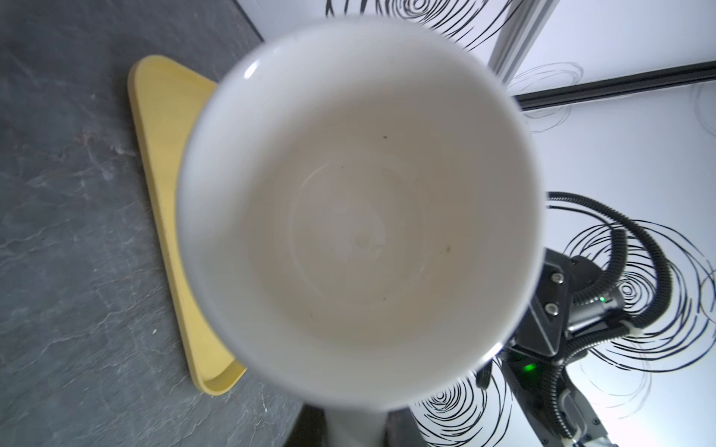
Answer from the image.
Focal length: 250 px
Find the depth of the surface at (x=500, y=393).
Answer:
60.3 cm
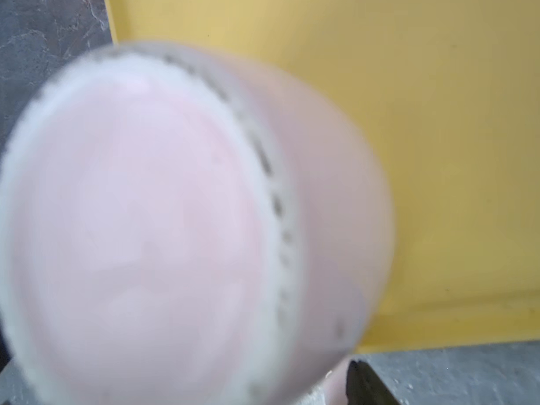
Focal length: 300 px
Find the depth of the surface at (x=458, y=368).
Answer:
11.7 cm
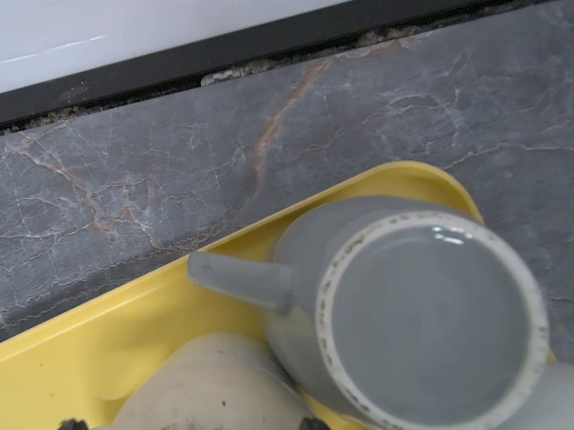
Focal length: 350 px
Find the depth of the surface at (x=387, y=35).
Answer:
23.4 cm
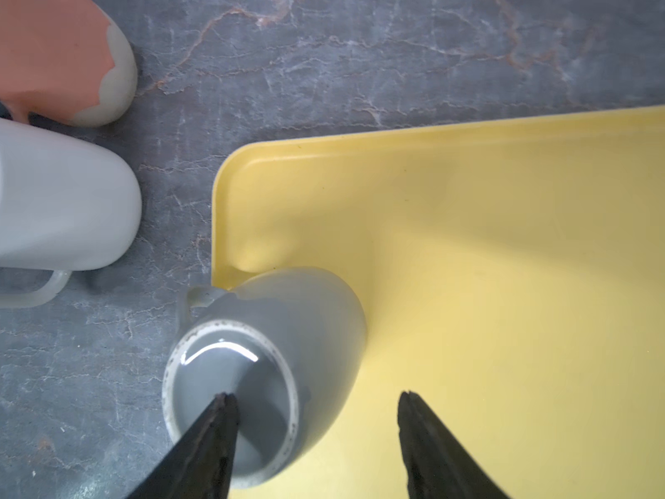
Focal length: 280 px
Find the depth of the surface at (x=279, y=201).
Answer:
19.7 cm
